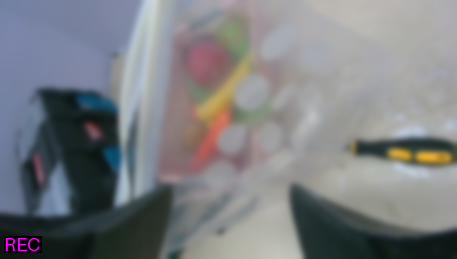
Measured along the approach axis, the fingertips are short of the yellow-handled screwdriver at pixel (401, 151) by 9.3 centimeters.
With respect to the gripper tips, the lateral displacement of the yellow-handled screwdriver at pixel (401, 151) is 19.4 centimeters to the right.
